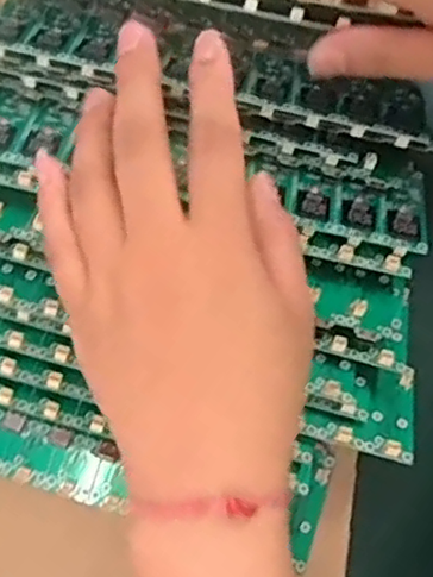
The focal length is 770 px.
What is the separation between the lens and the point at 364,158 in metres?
0.331

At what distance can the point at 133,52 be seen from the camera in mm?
264

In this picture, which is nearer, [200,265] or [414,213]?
[200,265]

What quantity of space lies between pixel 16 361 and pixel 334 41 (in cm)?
17.4

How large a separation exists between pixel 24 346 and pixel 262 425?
0.109 meters

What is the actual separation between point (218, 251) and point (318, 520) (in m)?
0.135

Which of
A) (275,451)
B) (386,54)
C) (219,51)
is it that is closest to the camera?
(275,451)

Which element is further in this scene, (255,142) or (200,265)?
(255,142)

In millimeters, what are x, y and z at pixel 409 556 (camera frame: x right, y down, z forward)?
(97, 136, 395)

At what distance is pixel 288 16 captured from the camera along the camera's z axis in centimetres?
31.7

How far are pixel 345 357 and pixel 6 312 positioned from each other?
0.135 meters

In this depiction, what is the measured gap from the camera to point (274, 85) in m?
0.329

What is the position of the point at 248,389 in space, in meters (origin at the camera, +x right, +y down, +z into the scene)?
(0.010, 0.032, 0.241)

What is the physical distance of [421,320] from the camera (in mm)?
415

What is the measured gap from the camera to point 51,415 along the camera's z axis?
0.295 m

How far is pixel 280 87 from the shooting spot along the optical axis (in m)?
0.328

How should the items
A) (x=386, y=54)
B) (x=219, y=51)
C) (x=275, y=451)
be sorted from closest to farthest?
(x=275, y=451), (x=219, y=51), (x=386, y=54)

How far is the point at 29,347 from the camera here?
0.299 m

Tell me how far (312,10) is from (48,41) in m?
0.108

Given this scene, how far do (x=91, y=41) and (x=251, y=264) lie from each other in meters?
0.141

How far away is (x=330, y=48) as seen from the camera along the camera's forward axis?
0.996 ft

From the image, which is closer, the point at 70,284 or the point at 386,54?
the point at 70,284

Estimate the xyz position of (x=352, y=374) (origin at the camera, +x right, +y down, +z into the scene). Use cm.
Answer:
(5.4, 3.4, 31.0)
